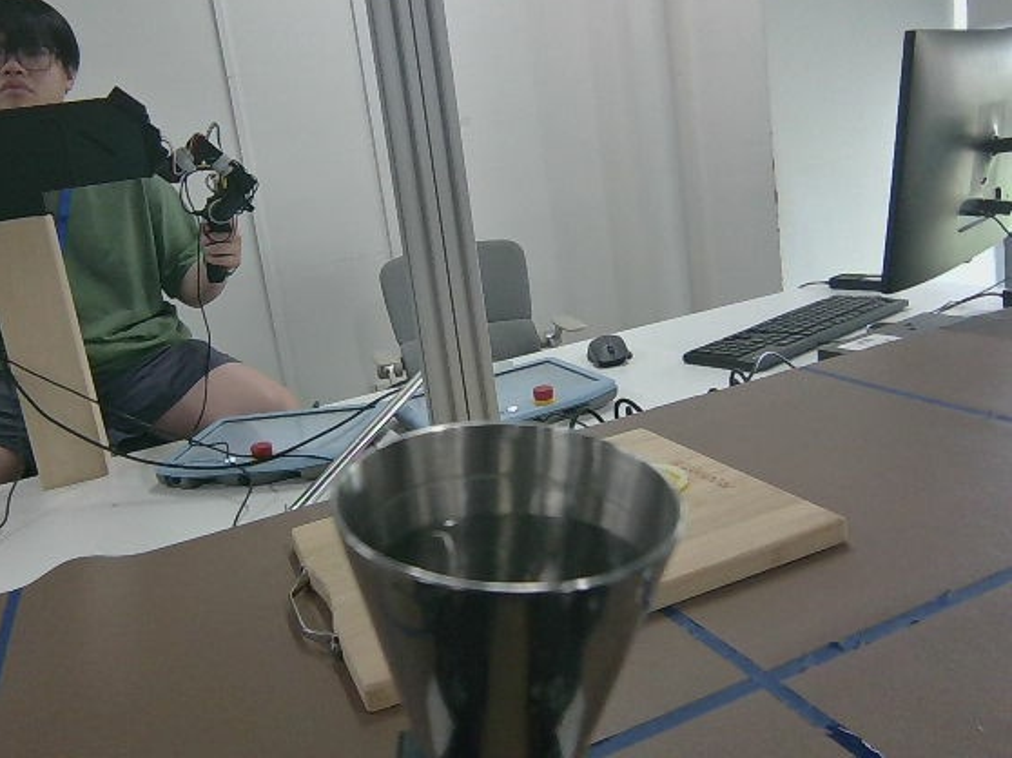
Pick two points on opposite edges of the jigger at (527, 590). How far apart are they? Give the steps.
Actual size ~ 6.4 cm
Edges: (361, 590), (651, 590)
Apparent size = 651 - 361 = 290 px
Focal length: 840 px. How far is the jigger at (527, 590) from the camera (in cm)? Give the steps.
Distance = focal length * actual size / apparent size = 840 * 6.4 / 290 = 18.5 cm
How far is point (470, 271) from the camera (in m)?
0.754
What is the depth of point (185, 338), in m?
1.728
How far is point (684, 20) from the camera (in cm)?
261.1
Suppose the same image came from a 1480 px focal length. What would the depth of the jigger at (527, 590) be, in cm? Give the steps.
Distance = focal length * actual size / apparent size = 1480 * 6.4 / 290 = 32.7 cm
